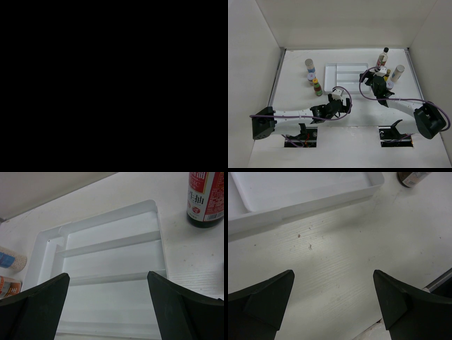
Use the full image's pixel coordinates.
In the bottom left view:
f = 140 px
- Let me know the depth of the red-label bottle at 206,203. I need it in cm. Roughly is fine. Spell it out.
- Twenty-one centimetres.
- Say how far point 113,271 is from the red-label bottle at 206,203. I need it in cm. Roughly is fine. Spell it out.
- Twenty-one centimetres.
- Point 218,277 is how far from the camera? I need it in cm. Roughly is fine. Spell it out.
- Twenty-two centimetres.
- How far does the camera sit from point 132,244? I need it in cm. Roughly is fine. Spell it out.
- Thirty-one centimetres.
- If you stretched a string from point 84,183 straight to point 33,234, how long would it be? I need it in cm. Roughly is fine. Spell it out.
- Twenty-seven centimetres.
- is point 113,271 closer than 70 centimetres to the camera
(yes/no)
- Yes.
